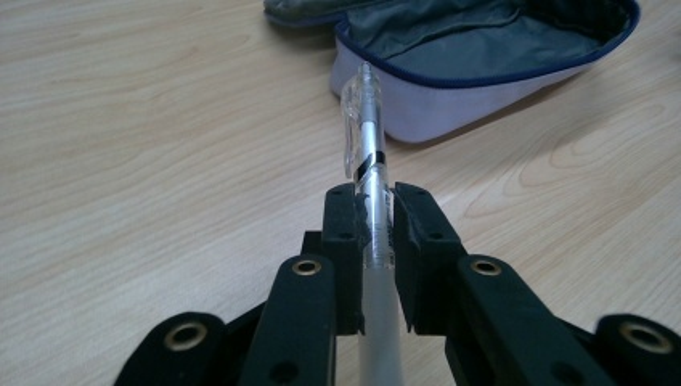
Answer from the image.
> Find a pen. Give the pixel, then the depth in centimeters.
(365, 135), 13 centimeters
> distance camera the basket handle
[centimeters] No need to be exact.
no basket handle in this image
> What's the range from the camera to the spot at pixel (331, 114) in centimeters? No need to be exact.
23 centimeters
